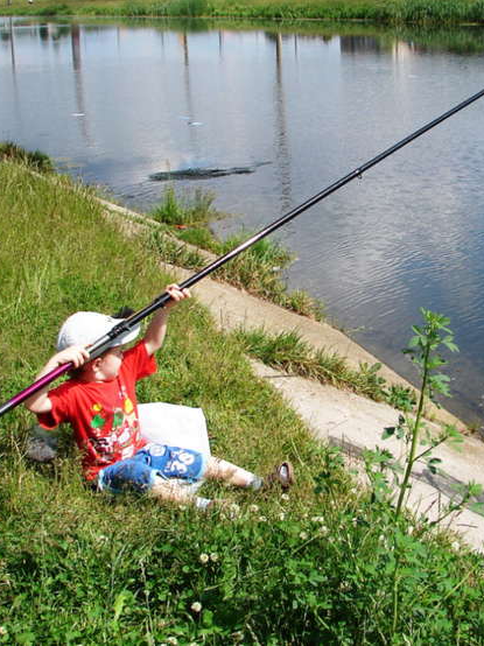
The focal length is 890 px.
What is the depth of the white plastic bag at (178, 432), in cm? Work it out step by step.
Endpoints: (139, 422), (207, 433)
Physical size ~ 31.2 cm
Size in pixels = sqrt((207 - 139)**2 + (433 - 422)**2) = 69 px
Distance = focal length * physical size / size in pixels = 890 * 31.2 / 69 = 402.4 cm
